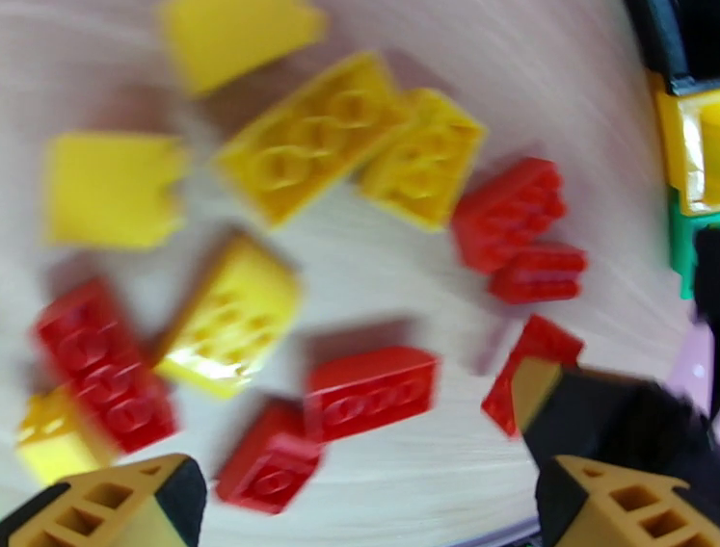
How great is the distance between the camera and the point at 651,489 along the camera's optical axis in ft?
0.198

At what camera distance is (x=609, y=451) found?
12.8 centimetres

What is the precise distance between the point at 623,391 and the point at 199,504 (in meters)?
0.150

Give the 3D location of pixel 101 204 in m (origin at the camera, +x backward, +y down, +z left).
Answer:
(-0.093, -0.020, 0.072)

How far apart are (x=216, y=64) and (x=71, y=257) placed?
0.283 ft

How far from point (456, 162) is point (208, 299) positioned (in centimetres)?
10.6

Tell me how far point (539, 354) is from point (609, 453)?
0.072 meters

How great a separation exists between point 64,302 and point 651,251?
429 millimetres

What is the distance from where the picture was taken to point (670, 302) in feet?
1.263

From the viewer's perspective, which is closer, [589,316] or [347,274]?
[347,274]

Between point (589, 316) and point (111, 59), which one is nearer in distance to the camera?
point (111, 59)

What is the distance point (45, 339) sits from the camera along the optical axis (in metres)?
0.102

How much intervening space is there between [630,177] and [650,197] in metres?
0.052

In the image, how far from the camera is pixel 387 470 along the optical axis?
0.230 metres

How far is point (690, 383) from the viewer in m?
0.520

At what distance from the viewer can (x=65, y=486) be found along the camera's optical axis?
0.062 m

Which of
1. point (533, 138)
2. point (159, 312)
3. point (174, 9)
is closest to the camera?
point (174, 9)

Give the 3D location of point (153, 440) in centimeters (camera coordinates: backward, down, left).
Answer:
(-13.1, 6.4, 8.0)

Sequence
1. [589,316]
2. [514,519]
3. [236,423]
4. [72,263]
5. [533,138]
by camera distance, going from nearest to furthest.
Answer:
[72,263] → [236,423] → [533,138] → [589,316] → [514,519]

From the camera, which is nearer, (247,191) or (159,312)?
(247,191)

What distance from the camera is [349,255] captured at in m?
0.169

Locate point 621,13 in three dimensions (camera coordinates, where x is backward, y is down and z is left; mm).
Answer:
(-198, -197, -193)

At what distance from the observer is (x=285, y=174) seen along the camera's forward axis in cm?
12.6
